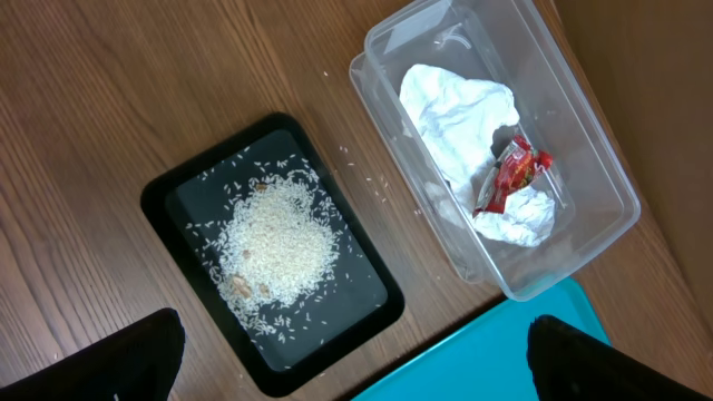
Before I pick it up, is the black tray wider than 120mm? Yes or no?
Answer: yes
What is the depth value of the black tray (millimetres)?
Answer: about 408mm
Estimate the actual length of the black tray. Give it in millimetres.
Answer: about 289mm
